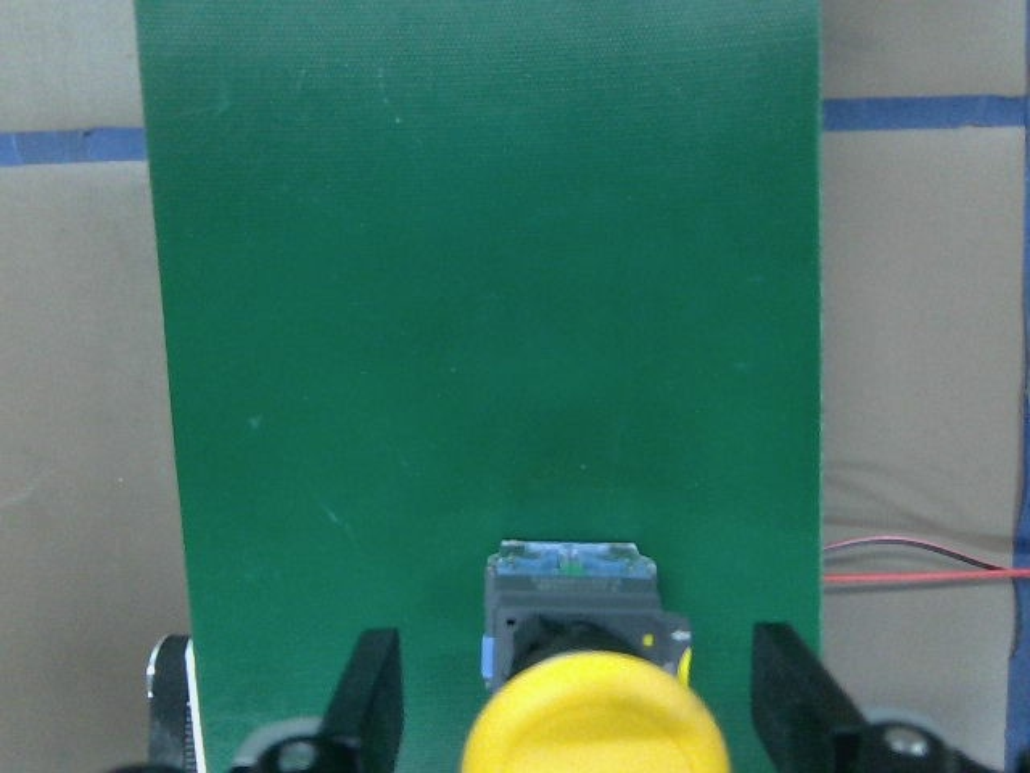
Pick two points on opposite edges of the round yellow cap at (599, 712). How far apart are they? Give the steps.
True size ~ 4.3 cm
Opposite edges: (482, 712), (708, 712)
Size in pixels = 708 - 482 = 226 px
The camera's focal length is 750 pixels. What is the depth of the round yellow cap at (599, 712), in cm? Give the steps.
Distance from the camera = focal length * true size / size in pixels = 750 * 4.3 / 226 = 14.3 cm
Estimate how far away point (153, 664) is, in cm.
20.9
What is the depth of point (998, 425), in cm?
24.5
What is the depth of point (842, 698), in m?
0.119
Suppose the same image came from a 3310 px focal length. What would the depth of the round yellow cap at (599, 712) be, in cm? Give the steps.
Distance from the camera = focal length * true size / size in pixels = 3310 * 4.3 / 226 = 63.0 cm
